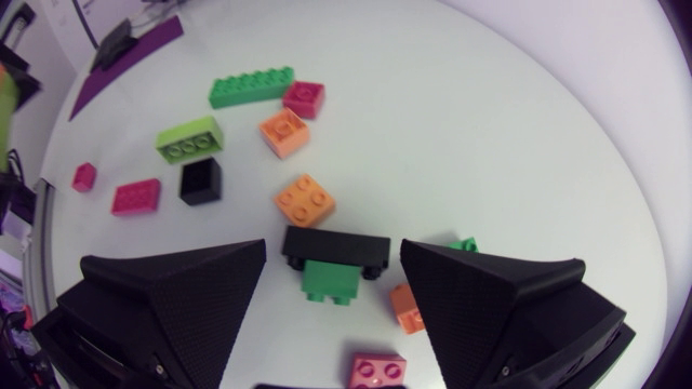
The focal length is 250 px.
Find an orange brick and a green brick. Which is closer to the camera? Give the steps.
Orange brick: pixel (306, 204), depth ~ 16.7 cm
Green brick: pixel (263, 85), depth ~ 23.2 cm
Comparison: 16.7 < 23.2
Closer to the camera: orange brick
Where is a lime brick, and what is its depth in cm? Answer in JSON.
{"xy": [193, 139], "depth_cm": 19.8}
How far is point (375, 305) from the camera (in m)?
0.150
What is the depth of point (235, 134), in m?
0.225
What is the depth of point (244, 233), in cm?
17.6
